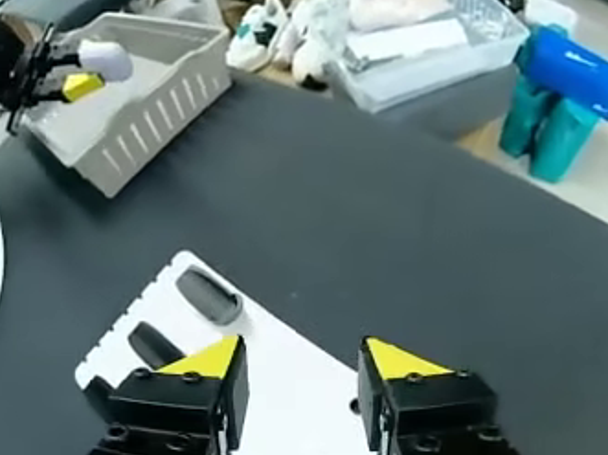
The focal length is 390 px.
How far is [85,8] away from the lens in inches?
36.02

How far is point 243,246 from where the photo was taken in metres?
0.340

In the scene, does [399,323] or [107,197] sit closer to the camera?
[399,323]

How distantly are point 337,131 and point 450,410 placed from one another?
1.165 feet

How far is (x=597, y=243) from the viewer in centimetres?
27.8

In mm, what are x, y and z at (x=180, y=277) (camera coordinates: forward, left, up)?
(291, 96, -41)

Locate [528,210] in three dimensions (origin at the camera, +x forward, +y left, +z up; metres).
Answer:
(0.311, -0.204, 0.012)

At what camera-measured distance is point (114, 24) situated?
0.542 m

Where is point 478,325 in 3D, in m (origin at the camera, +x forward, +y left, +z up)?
(0.268, -0.132, -0.077)

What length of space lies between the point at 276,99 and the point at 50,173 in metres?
0.327

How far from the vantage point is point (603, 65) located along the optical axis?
0.868m

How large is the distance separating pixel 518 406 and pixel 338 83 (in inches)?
22.59

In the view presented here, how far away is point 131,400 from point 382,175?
1.044 feet

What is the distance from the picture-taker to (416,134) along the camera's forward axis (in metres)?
0.380

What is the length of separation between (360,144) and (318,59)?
0.473 metres

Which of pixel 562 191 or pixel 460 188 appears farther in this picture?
pixel 562 191

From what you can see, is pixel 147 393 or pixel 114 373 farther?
pixel 114 373

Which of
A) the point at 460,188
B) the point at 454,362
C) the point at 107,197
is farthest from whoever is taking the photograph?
the point at 107,197

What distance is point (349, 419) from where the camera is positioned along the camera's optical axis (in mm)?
240

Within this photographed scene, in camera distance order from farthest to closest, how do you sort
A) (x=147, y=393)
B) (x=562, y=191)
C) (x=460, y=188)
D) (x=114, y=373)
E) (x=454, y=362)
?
(x=562, y=191)
(x=460, y=188)
(x=114, y=373)
(x=454, y=362)
(x=147, y=393)

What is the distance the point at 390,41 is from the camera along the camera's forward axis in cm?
65.2

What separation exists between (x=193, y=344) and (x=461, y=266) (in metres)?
0.222

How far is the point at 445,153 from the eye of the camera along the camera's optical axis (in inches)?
14.21
